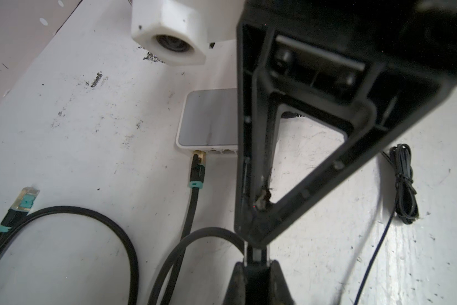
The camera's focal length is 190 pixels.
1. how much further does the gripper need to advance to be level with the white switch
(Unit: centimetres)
~13 cm
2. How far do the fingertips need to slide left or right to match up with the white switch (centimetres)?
5 cm to the left
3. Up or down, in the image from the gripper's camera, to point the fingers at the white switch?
up
